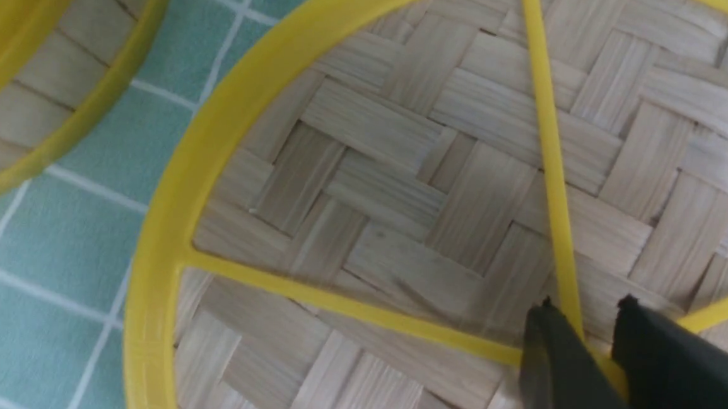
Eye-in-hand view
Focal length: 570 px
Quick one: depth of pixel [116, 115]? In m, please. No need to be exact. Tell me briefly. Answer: Measured from the camera, pixel [116, 115] is 0.23 meters away.
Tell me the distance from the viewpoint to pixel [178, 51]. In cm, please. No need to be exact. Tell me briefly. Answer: The distance from the camera to pixel [178, 51] is 23 centimeters.
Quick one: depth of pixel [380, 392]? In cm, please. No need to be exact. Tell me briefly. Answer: Along the camera's viewing axis, pixel [380, 392] is 15 centimeters out.
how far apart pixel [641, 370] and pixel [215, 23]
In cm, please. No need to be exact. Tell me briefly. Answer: The segment joining pixel [641, 370] and pixel [215, 23] has a length of 20 centimeters.
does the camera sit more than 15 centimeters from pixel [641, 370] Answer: No
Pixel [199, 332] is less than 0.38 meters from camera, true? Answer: Yes
